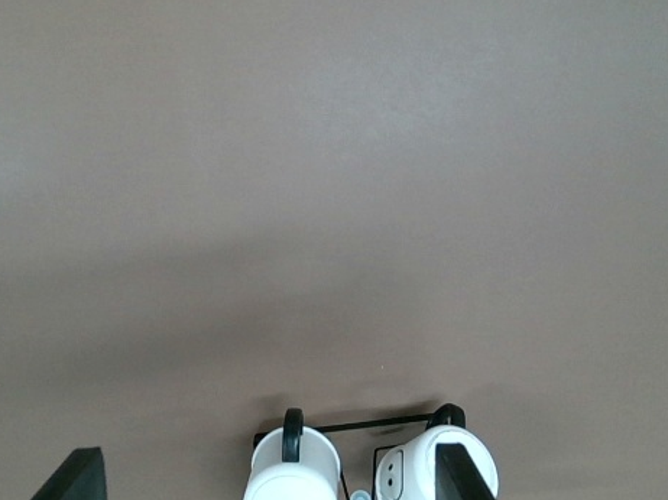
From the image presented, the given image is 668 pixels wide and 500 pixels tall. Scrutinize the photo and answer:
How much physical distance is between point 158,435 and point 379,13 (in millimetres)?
532

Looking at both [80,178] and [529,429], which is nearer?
[80,178]

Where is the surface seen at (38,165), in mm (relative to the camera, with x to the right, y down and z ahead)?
(-323, -92, 594)

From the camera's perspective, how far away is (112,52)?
0.576 meters

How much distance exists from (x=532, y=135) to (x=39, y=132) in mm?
528

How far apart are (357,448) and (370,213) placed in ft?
0.901

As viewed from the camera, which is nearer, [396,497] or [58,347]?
[396,497]

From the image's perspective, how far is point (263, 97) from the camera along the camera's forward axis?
0.588m

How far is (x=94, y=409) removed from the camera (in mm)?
641

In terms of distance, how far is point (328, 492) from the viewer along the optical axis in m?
0.503

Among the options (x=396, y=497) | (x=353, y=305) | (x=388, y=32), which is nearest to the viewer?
(x=396, y=497)

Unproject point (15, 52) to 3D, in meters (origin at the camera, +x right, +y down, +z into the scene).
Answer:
(-0.338, -0.209, 0.574)

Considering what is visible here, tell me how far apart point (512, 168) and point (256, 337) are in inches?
13.22

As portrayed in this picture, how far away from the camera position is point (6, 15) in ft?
1.861

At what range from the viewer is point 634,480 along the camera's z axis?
66.8 centimetres

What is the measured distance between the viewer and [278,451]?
53.5 centimetres

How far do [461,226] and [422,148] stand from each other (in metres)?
0.095

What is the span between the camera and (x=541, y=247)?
62.1 centimetres

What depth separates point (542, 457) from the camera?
0.661 m

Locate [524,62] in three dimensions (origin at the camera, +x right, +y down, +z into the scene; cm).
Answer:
(19.7, -19.4, 58.8)

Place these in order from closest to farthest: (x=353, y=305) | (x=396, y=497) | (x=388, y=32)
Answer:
1. (x=396, y=497)
2. (x=388, y=32)
3. (x=353, y=305)

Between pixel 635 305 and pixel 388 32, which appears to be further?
pixel 635 305

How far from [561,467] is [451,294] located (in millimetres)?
250
